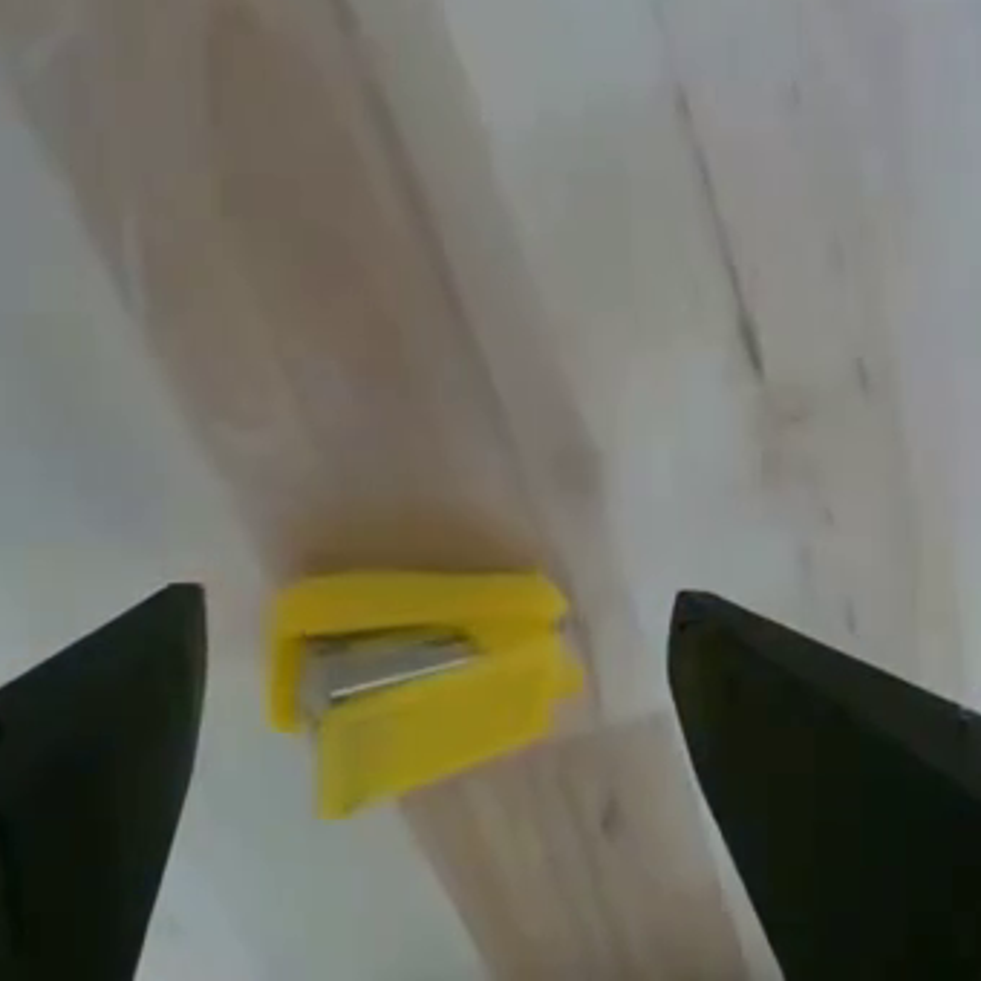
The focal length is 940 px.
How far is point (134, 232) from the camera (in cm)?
10.1
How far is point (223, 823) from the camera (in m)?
0.141
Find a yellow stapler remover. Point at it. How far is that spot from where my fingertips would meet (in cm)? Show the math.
Where the fingertips would meet: at (448, 627), depth ~ 10.9 cm
Yellow stapler remover: at (425, 673), depth ~ 11.4 cm
Forward = object depth - fingertip depth = 11.4 - 10.9 = 0.5 cm
Right of the fingertips ~ -0.2 cm
Down from the fingertips ~ 0.6 cm
Distance = sqrt(forward**2 + right**2 + down**2) = sqrt(0.5**2 + (-0.2)**2 + 0.6**2) = 0.8 cm
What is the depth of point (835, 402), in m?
0.115
